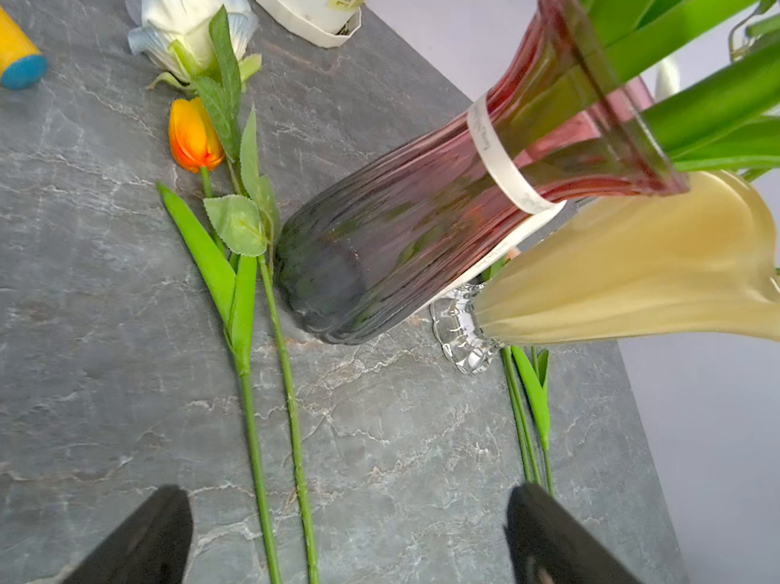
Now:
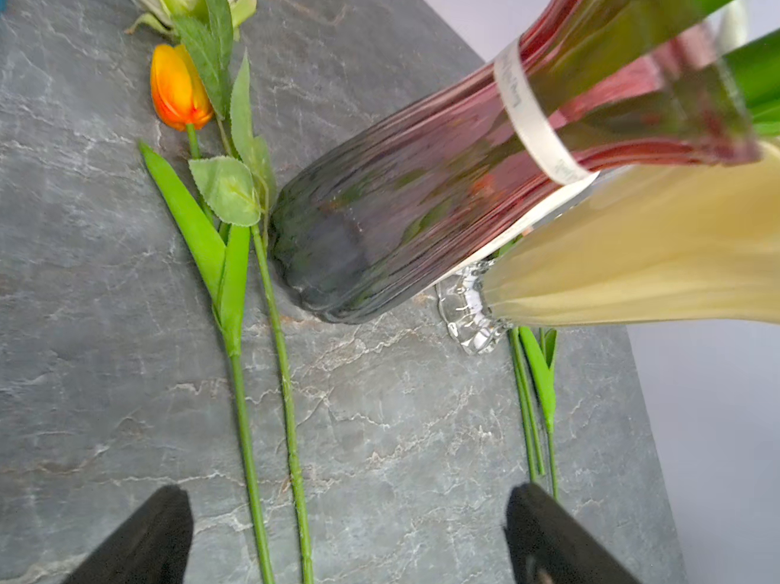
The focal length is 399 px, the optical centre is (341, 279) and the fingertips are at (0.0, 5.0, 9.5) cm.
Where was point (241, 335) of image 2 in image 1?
[250, 356]
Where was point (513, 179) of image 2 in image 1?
[490, 210]
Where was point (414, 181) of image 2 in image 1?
[404, 213]
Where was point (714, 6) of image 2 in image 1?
[631, 74]
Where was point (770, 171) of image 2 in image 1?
[716, 197]
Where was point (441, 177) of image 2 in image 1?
[428, 208]
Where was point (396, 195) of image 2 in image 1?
[388, 226]
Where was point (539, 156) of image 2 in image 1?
[508, 191]
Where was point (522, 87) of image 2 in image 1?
[490, 134]
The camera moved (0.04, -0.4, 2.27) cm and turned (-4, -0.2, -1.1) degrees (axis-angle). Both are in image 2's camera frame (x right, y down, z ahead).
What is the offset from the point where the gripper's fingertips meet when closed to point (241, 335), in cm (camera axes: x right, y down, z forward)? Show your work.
Match in image 1: (250, 356)
Lens distortion: small
Corrected for the turn = (250, 356) rotated by (4, 0.2, 1.1) degrees = (251, 326)
Shift in x = 251 - 241 = 10 px
Pixels from centre = 251 - 341 = -90 px
Depth = (focal length * move right - pixels from centre * move ahead) / shift = (399 * 0.04 - (-90) * 2.27) / 10 = (15.96 - (-204.3)) / 10 = 220.26 / 10 = 22.0 cm
Right of the camera: about -5.6 cm
Down from the camera: about 2.9 cm
From the fingertips = (right, down, depth) - fingertips = (-5.6, 2.9, 22.0) - (0.0, 5.0, 9.5) = (-5.6, -2.1, 12.5) cm
Between the fingers? no
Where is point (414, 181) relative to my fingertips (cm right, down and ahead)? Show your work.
Match in image 1: (404, 213)
Lens distortion: small
Corrected for the turn = (404, 213) rotated by (4, 0.2, 1.1) degrees = (408, 185)
Shift in x = 408 - 414 = -6 px, too small to triangulate
Depth by eye: about 18.9 cm
Right of the camera: about 3.4 cm
Down from the camera: about -4.3 cm
From the fingertips = (right, down, depth) - fingertips = (3.4, -4.3, 18.9) - (0.0, 5.0, 9.5) = (3.4, -9.3, 9.4) cm
Between the fingers? no
